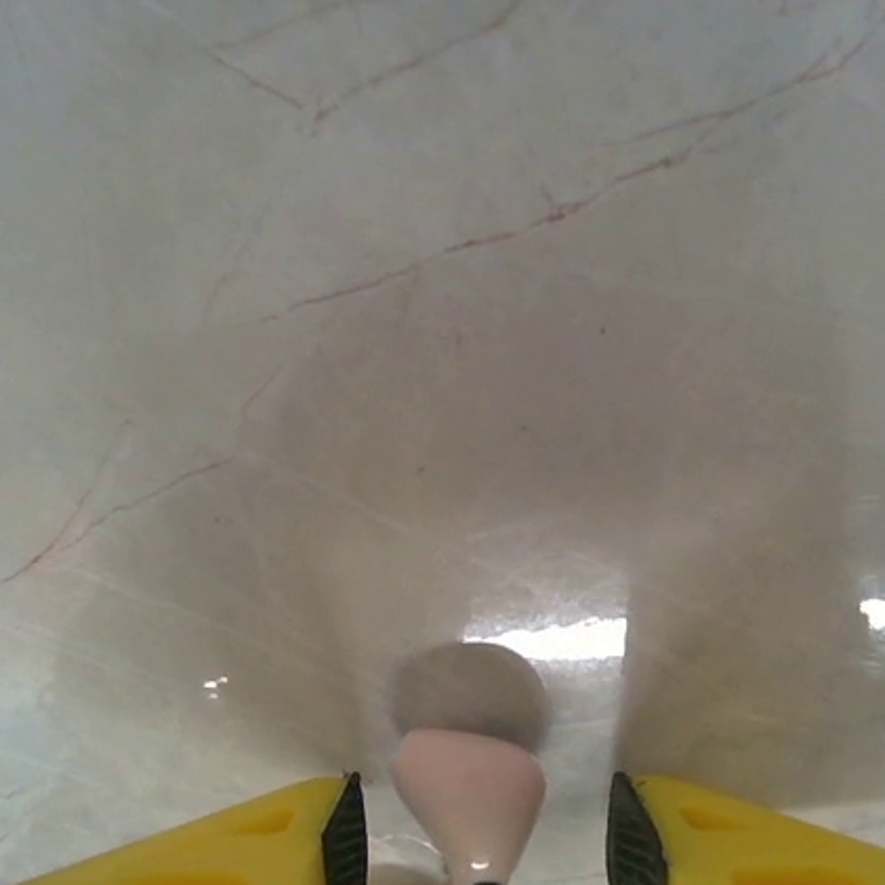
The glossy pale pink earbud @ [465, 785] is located 0.01 m from the end effector's fingertips.
